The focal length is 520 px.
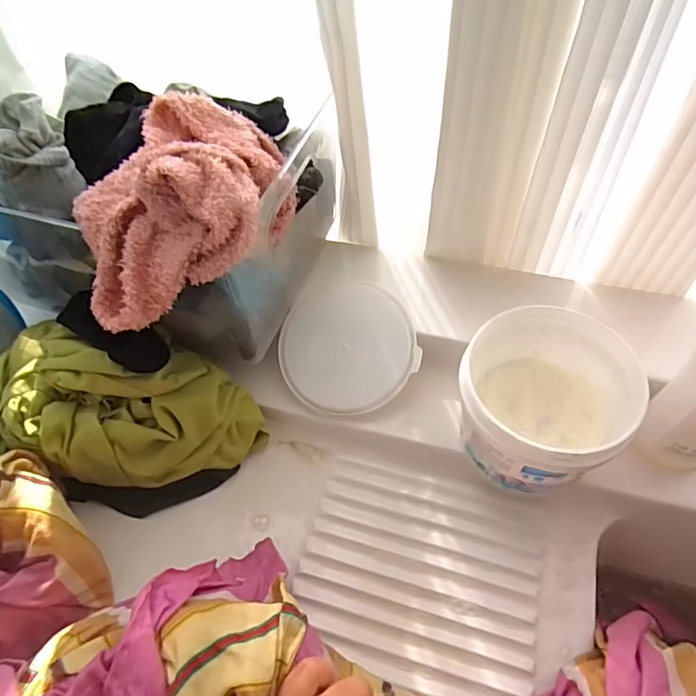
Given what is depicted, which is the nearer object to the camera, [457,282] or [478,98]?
[478,98]

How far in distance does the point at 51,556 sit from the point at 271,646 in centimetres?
18.5

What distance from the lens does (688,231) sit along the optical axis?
16.66 inches

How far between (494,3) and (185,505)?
0.431m

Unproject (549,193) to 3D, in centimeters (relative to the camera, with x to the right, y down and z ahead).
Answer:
(16.5, -12.6, 42.7)

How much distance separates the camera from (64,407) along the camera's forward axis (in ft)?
1.346

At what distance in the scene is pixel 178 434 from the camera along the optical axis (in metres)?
0.414

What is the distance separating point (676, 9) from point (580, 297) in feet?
0.867

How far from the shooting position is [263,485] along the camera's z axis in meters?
0.459

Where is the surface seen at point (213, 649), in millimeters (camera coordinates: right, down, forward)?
(-73, 165, 286)

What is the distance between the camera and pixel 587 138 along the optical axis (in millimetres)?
377

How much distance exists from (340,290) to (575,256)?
0.221 metres

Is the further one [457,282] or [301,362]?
[457,282]

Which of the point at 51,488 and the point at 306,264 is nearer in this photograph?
the point at 51,488

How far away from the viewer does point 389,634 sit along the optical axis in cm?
38.4

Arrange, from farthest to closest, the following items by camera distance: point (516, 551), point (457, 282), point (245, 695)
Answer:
point (457, 282), point (516, 551), point (245, 695)

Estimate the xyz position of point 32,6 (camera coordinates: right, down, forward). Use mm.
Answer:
(-312, -337, 517)

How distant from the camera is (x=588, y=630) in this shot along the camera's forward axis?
390 mm

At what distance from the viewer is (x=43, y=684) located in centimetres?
30.5

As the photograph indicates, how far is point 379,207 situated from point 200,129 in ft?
0.638

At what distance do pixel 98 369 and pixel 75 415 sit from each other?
1.72 inches

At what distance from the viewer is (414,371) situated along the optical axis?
47.0cm

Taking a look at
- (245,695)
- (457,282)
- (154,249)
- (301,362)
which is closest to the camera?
(245,695)
